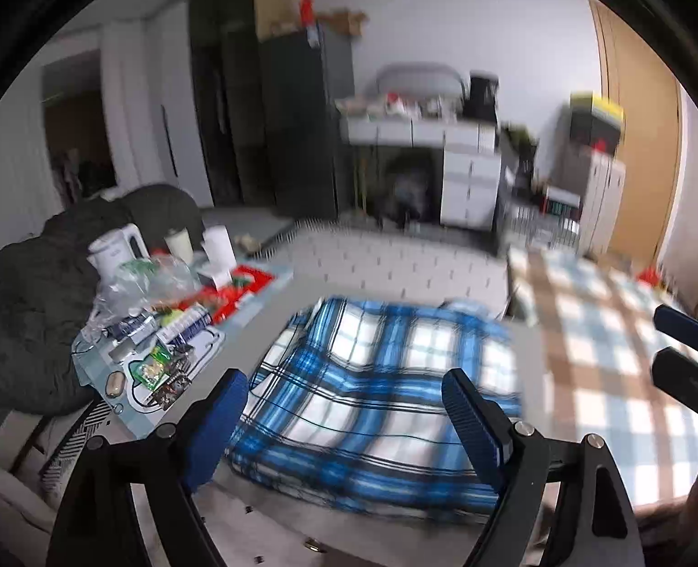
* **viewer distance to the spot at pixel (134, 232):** 664 mm.
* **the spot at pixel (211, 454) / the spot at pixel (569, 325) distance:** 546 mm.
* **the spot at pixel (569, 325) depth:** 390 mm.
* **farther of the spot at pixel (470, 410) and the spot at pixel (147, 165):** The spot at pixel (147, 165).
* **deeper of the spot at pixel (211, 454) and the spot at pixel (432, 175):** The spot at pixel (432, 175).
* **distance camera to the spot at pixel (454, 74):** 1289 mm.
